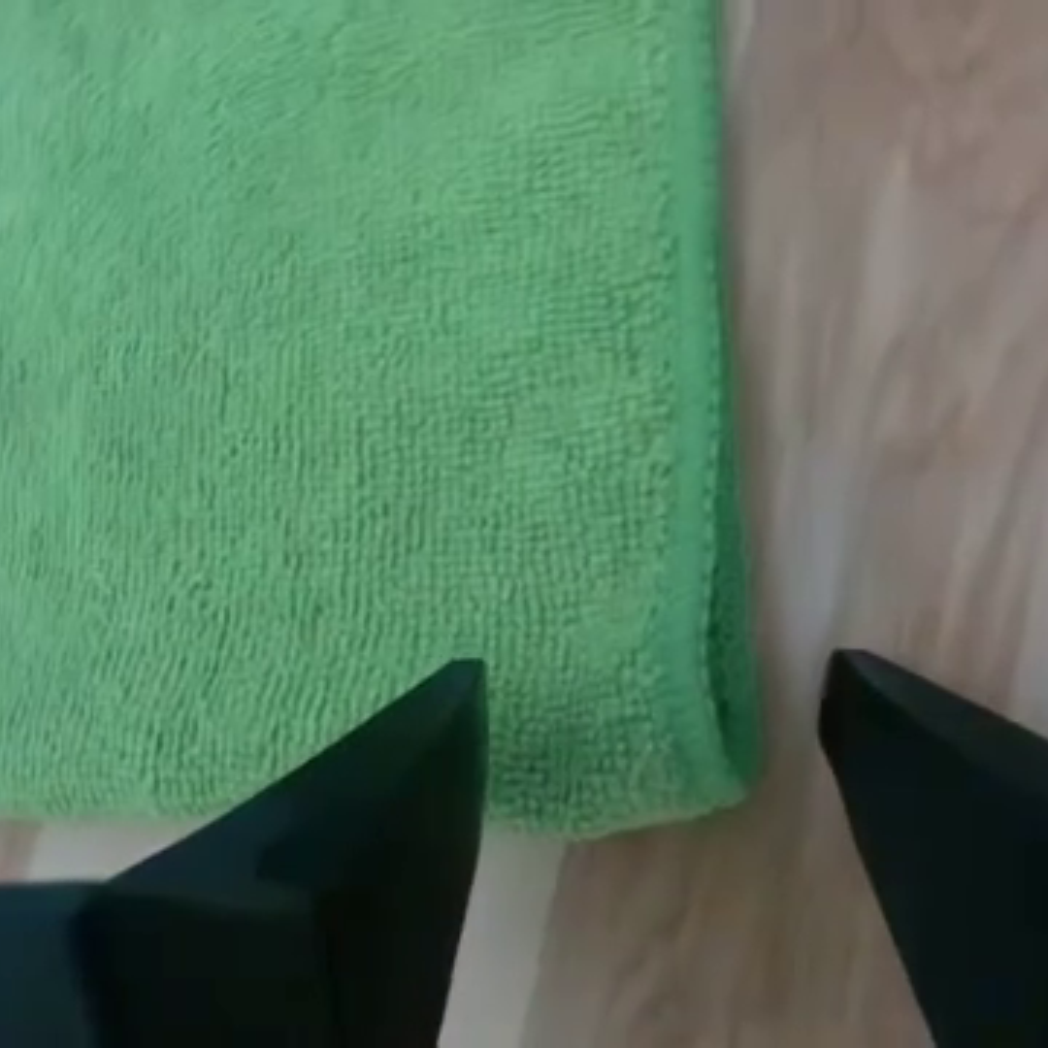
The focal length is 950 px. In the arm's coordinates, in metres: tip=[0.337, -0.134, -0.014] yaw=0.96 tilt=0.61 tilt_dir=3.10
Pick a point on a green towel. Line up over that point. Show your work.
Green towel: pixel (181, 406)
Spot straight below the gripper: (654, 699)
Error right in the image ~ -0.068 m
Error up in the image ~ 0.041 m
Image right, in the arm's axes = (cos(yaw), sin(yaw)) = (cos(0.96), sin(0.96)) = (0.574, 0.819)
Image up, in the arm's axes = (-sin(yaw), cos(yaw)) = (-0.819, 0.574)
Move = error right * image right + error up * image up = -0.068 * (0.574, 0.819) + 0.041 * (-0.819, 0.574) = (-0.073, -0.032) m
New position = tip + move = (0.337, -0.134) + (-0.073, -0.032) = (0.264, -0.166) m
Distance to move = sqrt((-0.073)**2 + (-0.032)**2) = 0.080 m
Lined up before moving (within 0.02 m)? 0.080 >= 0.02, so no
